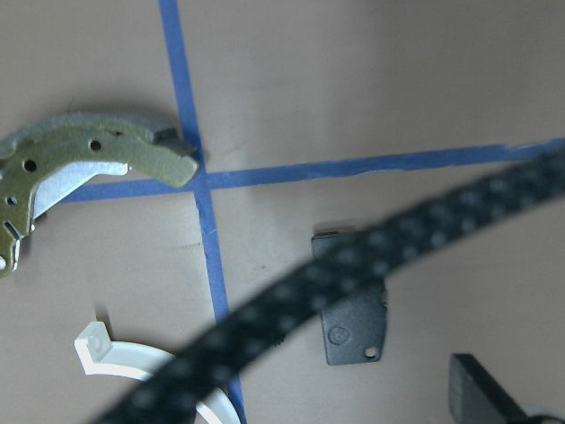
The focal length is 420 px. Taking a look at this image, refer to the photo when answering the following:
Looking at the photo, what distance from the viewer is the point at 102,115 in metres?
0.22

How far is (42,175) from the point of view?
0.24m

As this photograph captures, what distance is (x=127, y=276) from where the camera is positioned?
274mm

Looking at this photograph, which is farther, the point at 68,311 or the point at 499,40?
the point at 68,311

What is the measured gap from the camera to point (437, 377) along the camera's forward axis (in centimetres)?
27.9

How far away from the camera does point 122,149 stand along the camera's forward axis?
0.23 meters

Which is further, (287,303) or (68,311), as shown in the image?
(68,311)

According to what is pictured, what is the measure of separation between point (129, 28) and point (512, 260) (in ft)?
0.85

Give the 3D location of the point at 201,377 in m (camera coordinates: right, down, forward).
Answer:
(-0.030, 0.063, 0.157)

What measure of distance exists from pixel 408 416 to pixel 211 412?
136 millimetres

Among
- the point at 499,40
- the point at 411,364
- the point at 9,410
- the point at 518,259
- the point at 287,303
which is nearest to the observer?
the point at 287,303

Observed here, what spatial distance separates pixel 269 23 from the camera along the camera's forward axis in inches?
8.81

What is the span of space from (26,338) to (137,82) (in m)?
0.20

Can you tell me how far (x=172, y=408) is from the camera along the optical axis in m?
0.12

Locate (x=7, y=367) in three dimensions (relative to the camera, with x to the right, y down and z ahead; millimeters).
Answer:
(-199, 113, 302)

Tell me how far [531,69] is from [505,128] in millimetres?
32

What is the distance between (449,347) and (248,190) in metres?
0.17

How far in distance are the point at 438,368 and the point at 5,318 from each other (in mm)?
299

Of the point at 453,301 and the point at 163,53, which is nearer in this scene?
the point at 163,53

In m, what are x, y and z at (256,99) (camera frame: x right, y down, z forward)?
(-0.015, -0.064, 0.236)

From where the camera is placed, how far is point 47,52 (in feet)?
0.78

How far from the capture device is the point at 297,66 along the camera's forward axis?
0.23 m

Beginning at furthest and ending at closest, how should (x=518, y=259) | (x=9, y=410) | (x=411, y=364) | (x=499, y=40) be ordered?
(x=9, y=410) > (x=411, y=364) > (x=518, y=259) > (x=499, y=40)
